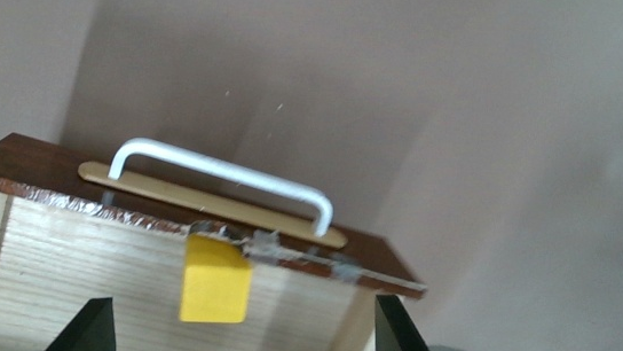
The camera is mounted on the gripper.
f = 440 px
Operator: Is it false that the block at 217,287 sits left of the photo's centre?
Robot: No
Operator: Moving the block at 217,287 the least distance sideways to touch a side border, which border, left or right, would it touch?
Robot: Left
